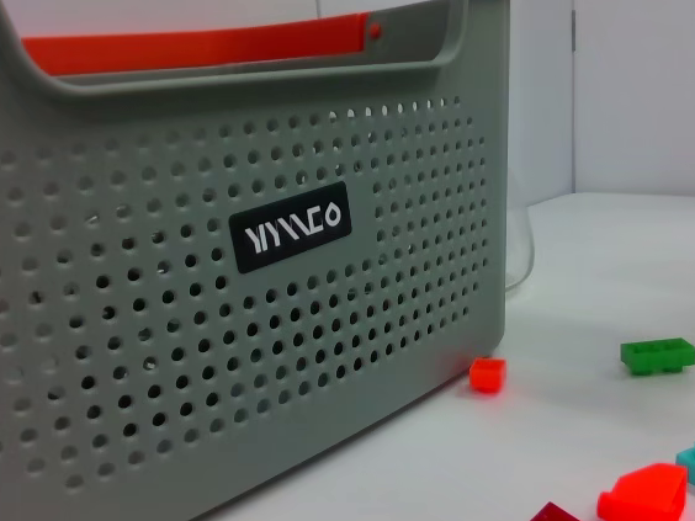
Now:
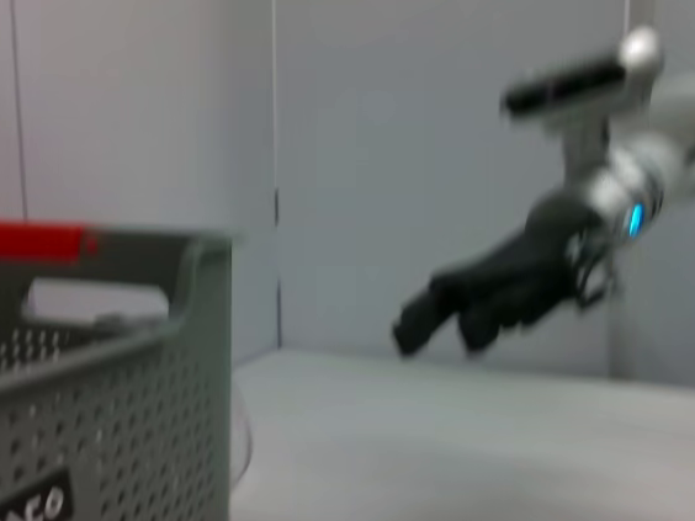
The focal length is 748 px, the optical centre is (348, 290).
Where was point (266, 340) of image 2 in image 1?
[559, 184]
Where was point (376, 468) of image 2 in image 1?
[673, 285]
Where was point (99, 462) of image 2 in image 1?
[374, 191]
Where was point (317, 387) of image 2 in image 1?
[610, 221]
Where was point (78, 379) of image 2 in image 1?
[353, 99]
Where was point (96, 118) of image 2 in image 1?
out of view
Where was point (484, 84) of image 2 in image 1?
out of view
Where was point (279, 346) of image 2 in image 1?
[572, 192]
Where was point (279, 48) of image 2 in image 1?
out of view
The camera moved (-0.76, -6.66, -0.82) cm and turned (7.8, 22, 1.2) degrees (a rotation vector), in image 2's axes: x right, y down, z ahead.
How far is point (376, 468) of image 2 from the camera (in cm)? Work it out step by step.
Same point in image 1: (673, 285)
Lens distortion: small
Corrected for the turn = (673, 285) rotated by (-7.8, -22, -1.2) degrees = (369, 381)
Disparity in y = 381 - 468 = -87 px
Pixels from centre = 381 - 290 = 91 px
Depth = (focal length * move down - pixels from centre * move ahead) / disparity = (748 * (-6.66) - 91 * (-0.82)) / (-87) = (-4981.68 - (-74.62)) / (-87) = -4907.06 / (-87) = 56.4 cm
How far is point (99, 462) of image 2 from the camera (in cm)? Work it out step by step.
Same point in image 1: (374, 191)
Lens distortion: small
Corrected for the turn = (374, 191) rotated by (-7.8, -22, -1.2) degrees = (75, 294)
Disparity in y = 294 - 462 = -168 px
Pixels from centre = 294 - 290 = 4 px
Depth = (focal length * move down - pixels from centre * move ahead) / disparity = (748 * (-6.66) - 4 * (-0.82)) / (-168) = (-4981.68 - (-3.28)) / (-168) = -4978.4 / (-168) = 29.6 cm
